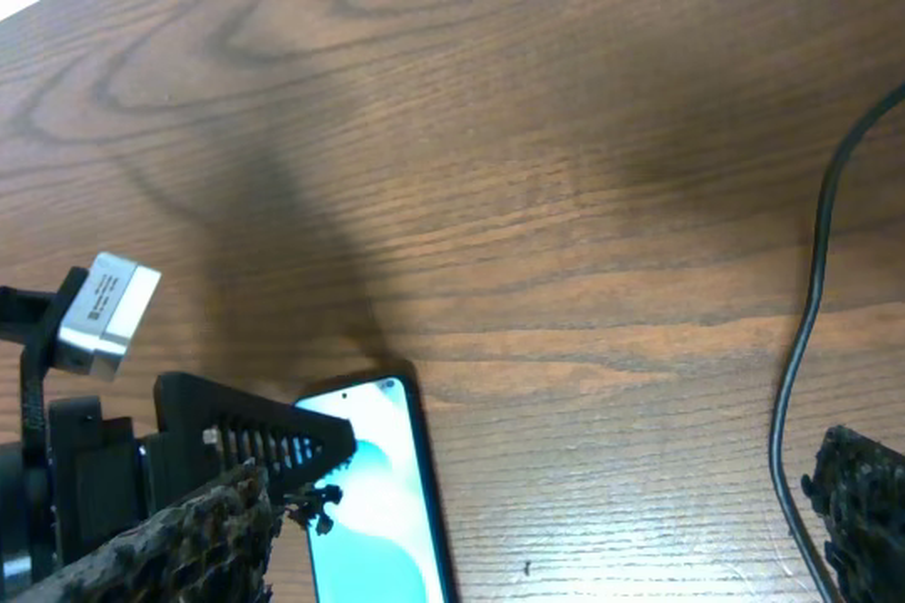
Question: What translation of the gripper, in its own frame, lands the fingertips on the phone?
Answer: Move the gripper 7 centimetres to the left, 15 centimetres down and 11 centimetres forward.

